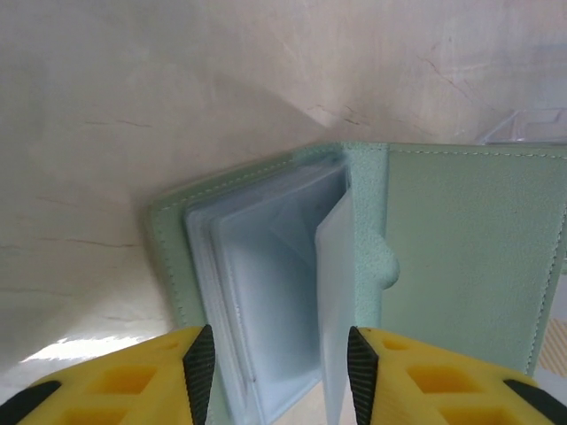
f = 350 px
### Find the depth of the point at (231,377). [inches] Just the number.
5.2

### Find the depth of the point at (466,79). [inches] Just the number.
8.0

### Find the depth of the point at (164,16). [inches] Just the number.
3.6

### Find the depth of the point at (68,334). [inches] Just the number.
3.8

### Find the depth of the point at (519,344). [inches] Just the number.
5.2

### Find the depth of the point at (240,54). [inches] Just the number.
4.3

